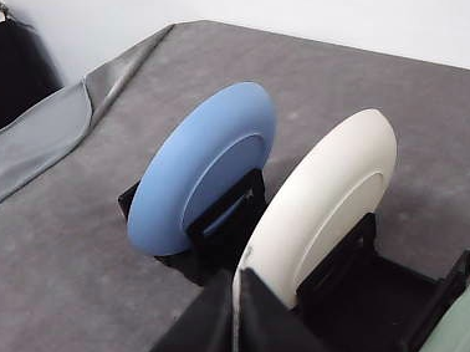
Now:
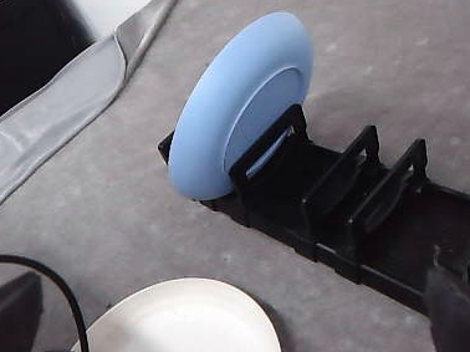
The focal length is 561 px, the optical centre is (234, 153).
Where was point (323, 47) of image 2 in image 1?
[286, 115]
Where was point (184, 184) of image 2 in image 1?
[142, 238]
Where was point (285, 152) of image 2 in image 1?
[242, 213]
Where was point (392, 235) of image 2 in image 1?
[339, 304]
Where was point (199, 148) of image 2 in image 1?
[160, 205]
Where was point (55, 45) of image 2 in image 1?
[20, 83]
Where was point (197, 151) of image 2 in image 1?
[157, 207]
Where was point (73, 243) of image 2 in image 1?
[21, 289]
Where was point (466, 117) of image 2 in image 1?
[415, 194]
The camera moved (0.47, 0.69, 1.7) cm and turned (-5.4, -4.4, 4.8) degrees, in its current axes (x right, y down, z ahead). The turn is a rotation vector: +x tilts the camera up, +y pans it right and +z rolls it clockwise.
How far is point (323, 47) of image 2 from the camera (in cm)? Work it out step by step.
In image 1: (286, 115)
Lens distortion: small
With the camera's turn undone = (286, 115) rotated by (5.4, 4.4, -4.8) degrees = (325, 55)
Disparity in y = 55 - 47 = 8 px, too small to triangulate
Estimated depth: about 75.9 cm
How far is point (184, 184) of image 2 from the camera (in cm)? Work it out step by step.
In image 1: (142, 238)
Lens distortion: small
With the camera's turn undone = (142, 238) rotated by (5.4, 4.4, -4.8) degrees = (192, 189)
Disparity in x = 192 - 184 = 8 px, too small to triangulate
Estimated depth: about 50.8 cm
